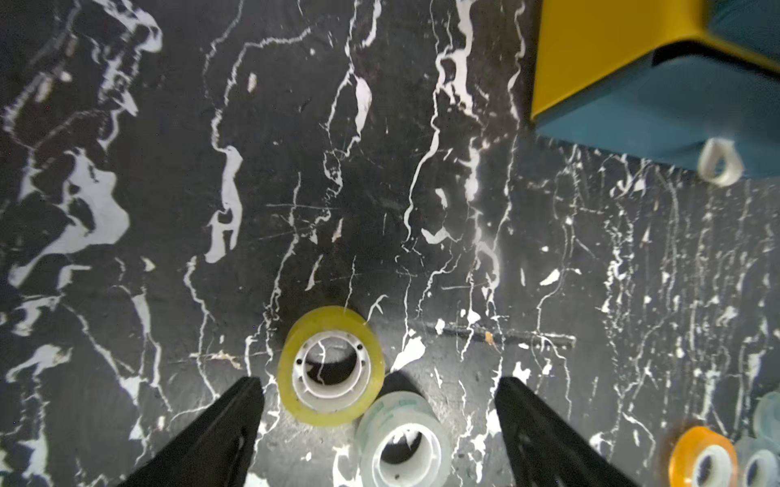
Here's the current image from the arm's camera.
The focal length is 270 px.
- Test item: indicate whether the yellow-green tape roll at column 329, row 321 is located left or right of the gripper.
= left
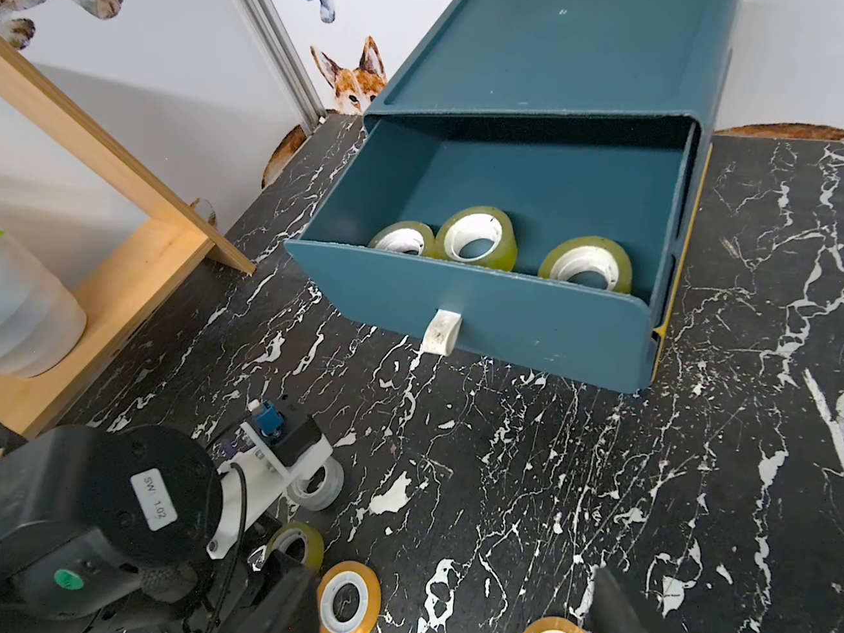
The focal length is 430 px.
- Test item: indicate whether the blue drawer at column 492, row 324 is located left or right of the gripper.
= right
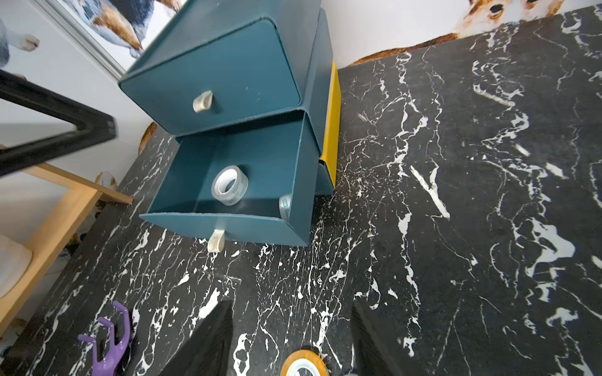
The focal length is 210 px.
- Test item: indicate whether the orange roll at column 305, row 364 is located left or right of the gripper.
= right
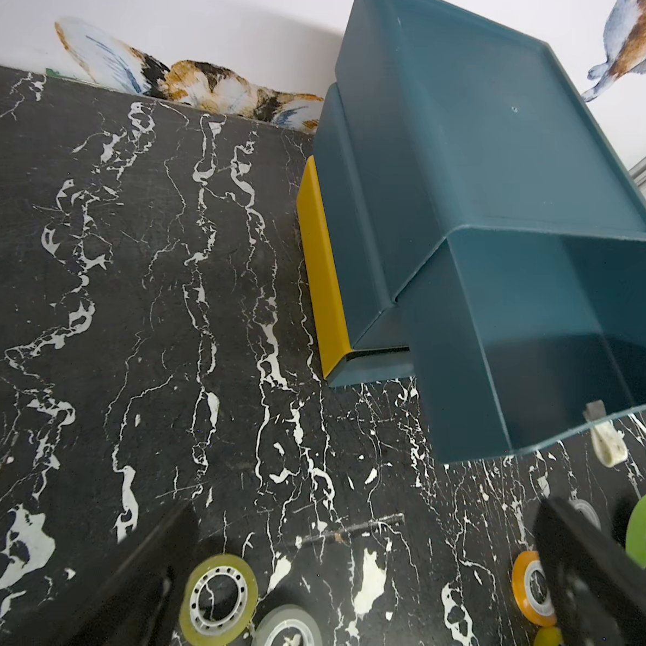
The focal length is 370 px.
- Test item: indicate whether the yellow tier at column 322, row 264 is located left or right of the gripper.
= left
